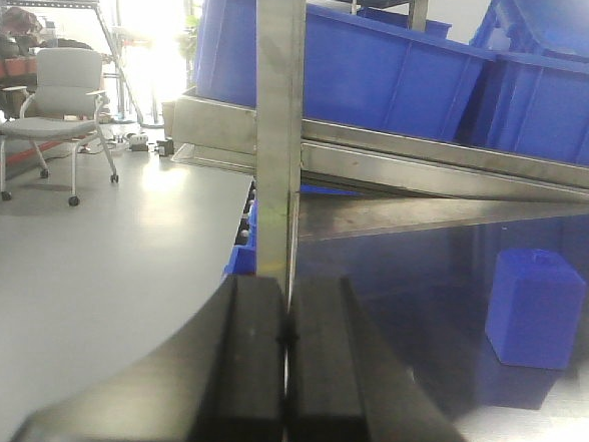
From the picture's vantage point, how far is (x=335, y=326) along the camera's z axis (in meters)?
0.09

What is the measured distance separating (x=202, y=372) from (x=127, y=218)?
8.125 ft

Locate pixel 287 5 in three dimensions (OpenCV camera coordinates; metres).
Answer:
(-0.008, -0.274, 0.615)

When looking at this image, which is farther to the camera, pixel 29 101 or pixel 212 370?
pixel 29 101

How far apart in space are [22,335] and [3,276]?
0.45 meters

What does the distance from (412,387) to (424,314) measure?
35.2 cm

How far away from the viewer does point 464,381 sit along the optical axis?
1.119 feet

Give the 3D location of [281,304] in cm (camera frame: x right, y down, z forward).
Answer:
(-0.3, 1.8, 10.7)

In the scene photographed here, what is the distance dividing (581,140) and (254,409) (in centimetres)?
87.2

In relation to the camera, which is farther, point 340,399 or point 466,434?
point 466,434

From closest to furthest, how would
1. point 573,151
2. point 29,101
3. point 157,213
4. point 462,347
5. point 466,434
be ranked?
point 466,434 → point 462,347 → point 573,151 → point 157,213 → point 29,101

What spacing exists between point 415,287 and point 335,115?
42.0cm

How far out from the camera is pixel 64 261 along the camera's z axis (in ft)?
6.52

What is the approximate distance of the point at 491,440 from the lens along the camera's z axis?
0.29 metres

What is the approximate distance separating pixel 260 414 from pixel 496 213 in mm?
653

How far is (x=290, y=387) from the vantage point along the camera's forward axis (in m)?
0.08

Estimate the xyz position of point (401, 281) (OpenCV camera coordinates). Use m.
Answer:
(0.099, 0.056, 0.473)

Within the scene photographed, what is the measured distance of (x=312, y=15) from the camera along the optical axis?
0.72 metres

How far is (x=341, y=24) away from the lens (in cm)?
73.3

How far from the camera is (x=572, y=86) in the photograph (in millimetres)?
773

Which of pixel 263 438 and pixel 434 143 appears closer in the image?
pixel 263 438

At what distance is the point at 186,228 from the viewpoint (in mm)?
2359

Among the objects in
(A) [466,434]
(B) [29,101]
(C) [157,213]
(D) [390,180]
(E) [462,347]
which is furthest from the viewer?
(B) [29,101]
